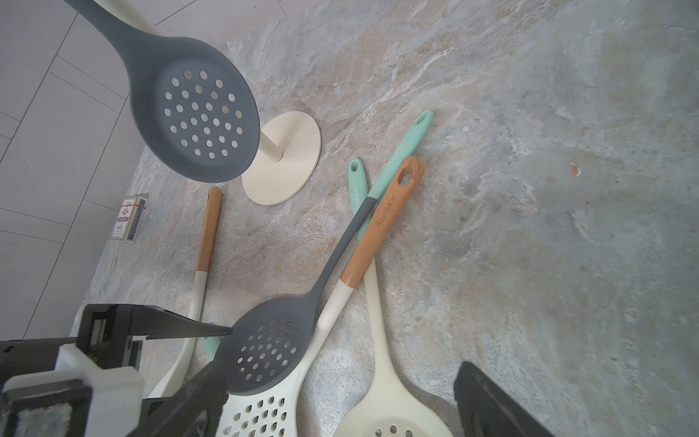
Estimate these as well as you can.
Question: From the camera, how far is the spot at column 215, row 35 (mm)? Digits only.
Answer: 539

Question: Compare the depth of the spot at column 84, row 97 and the spot at column 515, row 306; which is closer to the camera?
Answer: spot at column 515, row 306

Question: For this image, determine the depth of the spot at column 264, row 204. [mm] Digits only.
Answer: 350

Question: The spot at column 79, row 92 vs the spot at column 193, row 169: is the first one farther from the camera? Return a boolean.
Answer: true

